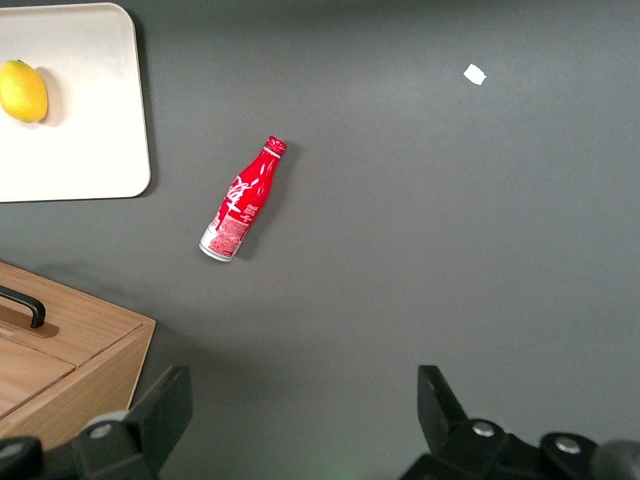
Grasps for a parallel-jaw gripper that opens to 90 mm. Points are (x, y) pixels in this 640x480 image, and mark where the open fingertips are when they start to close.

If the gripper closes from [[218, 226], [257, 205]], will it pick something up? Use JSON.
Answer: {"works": false, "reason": "too_narrow"}

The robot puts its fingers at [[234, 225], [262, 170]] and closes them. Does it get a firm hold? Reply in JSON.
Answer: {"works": false, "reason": "too_narrow"}

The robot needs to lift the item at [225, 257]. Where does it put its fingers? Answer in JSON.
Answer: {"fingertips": [[226, 185], [269, 211]]}

